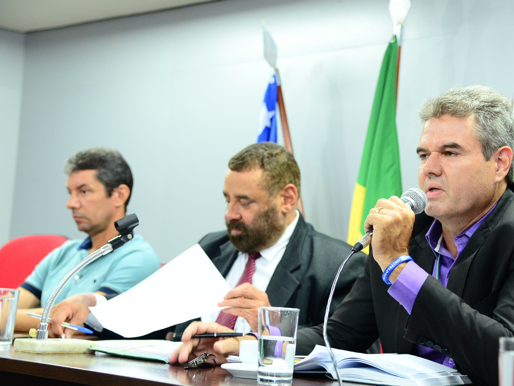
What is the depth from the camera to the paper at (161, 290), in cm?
233.0
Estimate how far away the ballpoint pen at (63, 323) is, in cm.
227.0
